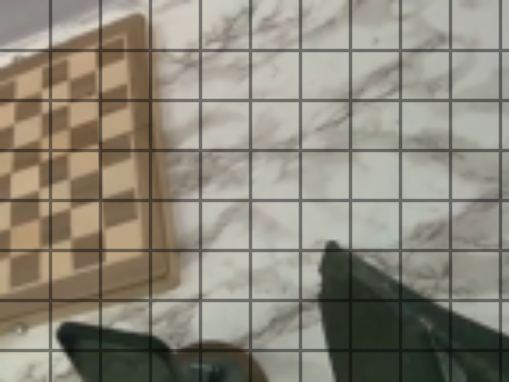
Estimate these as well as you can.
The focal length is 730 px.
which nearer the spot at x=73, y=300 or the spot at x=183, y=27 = spot at x=73, y=300
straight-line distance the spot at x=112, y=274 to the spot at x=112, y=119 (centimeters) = 15.2
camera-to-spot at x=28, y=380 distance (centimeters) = 57.8
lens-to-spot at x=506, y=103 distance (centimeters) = 57.0
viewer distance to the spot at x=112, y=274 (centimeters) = 57.3
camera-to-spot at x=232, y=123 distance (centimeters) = 63.8
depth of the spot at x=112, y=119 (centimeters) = 65.0
